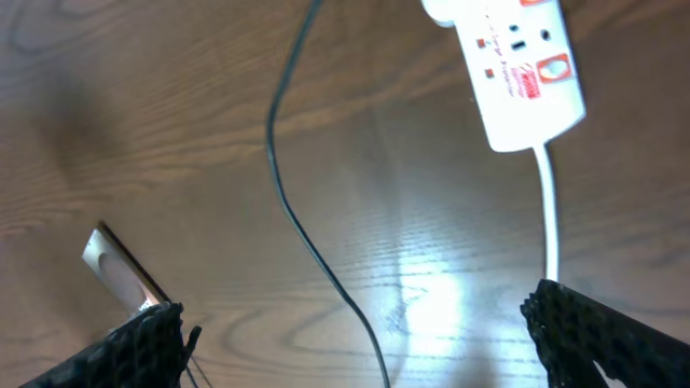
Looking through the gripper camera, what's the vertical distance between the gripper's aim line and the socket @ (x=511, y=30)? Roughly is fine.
up: 7 centimeters
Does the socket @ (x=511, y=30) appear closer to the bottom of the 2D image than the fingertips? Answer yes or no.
no
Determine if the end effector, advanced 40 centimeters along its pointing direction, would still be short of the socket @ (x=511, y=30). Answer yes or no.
no
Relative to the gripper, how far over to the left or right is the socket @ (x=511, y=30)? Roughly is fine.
right: 12 centimeters
